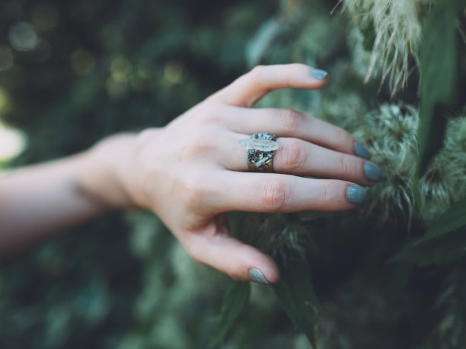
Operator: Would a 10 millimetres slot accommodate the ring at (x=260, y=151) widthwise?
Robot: no
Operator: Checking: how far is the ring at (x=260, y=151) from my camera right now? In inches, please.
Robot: approximately 10.8 inches
